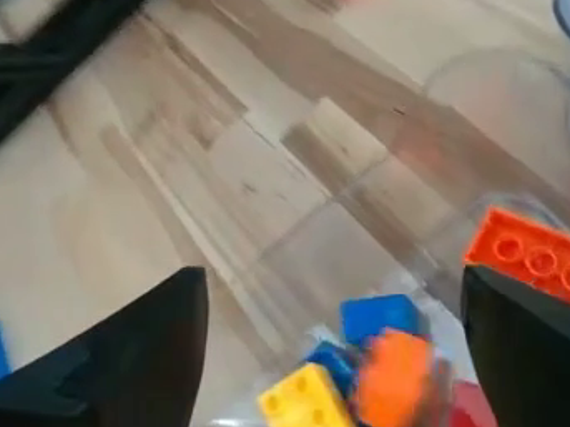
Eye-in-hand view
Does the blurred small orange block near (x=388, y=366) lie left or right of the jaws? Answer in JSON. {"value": "right"}
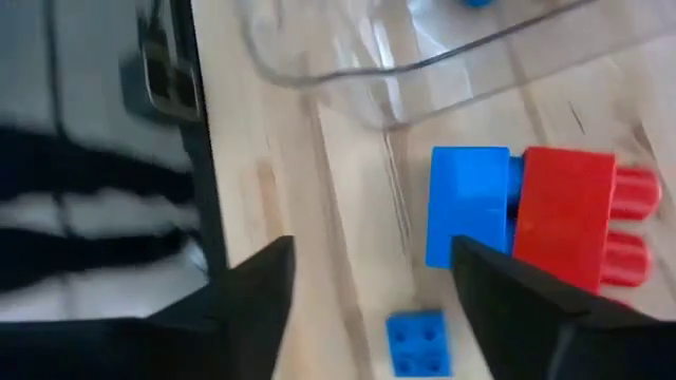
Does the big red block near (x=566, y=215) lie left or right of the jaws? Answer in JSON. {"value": "right"}
